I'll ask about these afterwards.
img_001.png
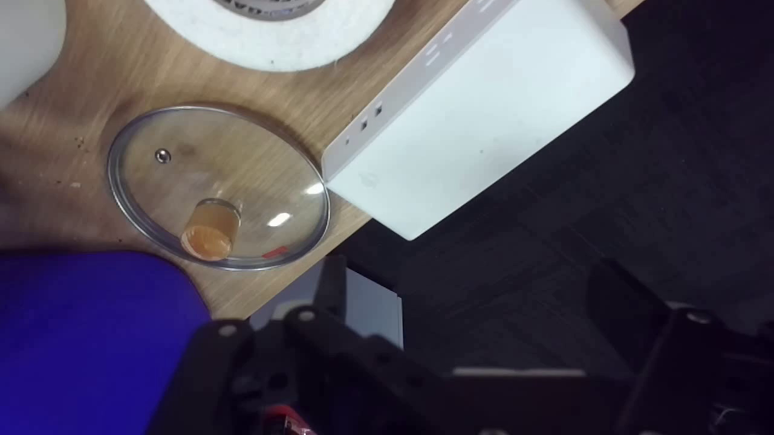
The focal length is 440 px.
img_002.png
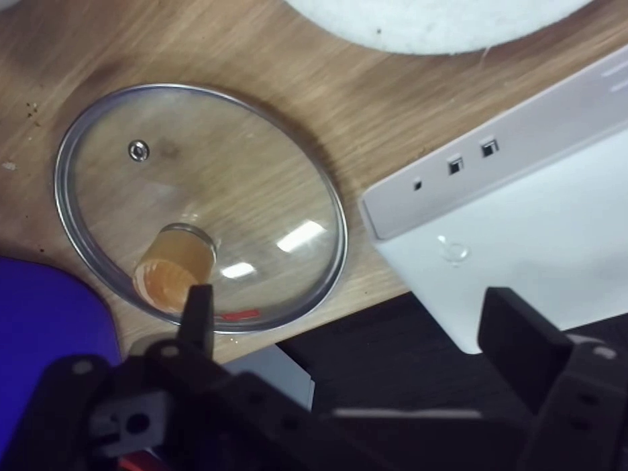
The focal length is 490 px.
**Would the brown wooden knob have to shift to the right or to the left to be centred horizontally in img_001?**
right

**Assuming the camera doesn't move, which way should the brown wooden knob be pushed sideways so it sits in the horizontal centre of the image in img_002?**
right

